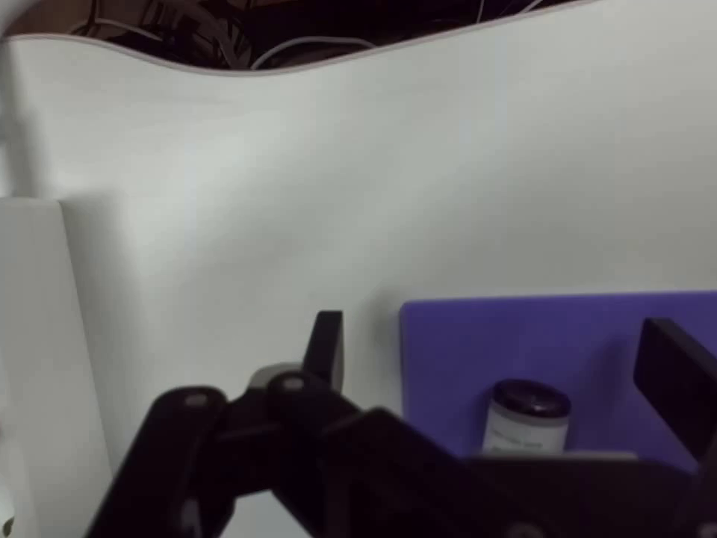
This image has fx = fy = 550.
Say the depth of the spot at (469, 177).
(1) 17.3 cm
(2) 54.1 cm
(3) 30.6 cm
(1) 17.3 cm
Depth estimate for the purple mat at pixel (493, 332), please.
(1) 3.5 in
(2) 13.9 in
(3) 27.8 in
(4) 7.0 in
(4) 7.0 in
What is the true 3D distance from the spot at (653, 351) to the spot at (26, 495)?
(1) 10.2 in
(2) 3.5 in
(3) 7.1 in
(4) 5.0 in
(3) 7.1 in
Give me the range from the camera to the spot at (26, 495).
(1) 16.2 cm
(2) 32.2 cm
(1) 16.2 cm
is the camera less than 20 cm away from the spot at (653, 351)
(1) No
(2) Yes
(2) Yes
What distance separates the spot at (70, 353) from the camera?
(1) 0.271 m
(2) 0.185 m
(2) 0.185 m
